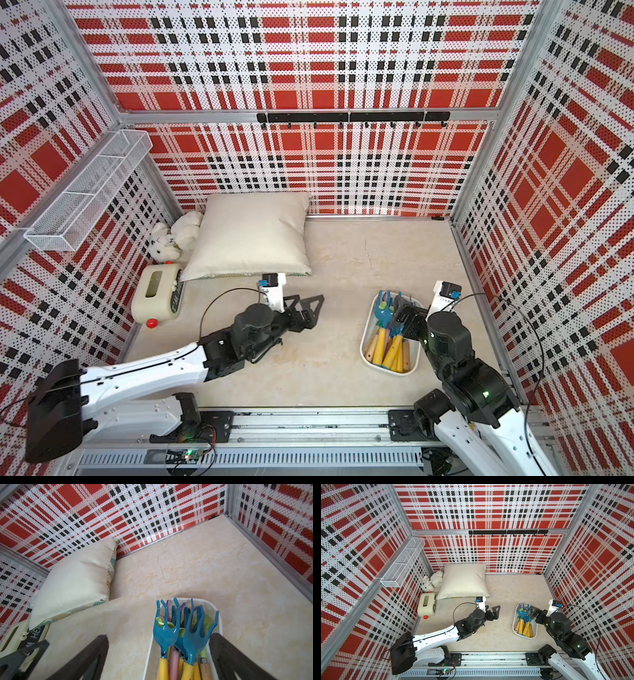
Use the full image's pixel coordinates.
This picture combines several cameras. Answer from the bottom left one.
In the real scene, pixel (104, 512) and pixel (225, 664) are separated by 68.9cm, point to point.
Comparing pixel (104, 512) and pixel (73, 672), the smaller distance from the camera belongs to pixel (73, 672).
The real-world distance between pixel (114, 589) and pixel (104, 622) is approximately 15.4cm.
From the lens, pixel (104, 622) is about 46.1cm away.
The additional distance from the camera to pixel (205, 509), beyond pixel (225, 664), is 50.1cm.
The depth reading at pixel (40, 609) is 45.9cm.
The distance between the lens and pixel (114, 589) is 55.3cm.
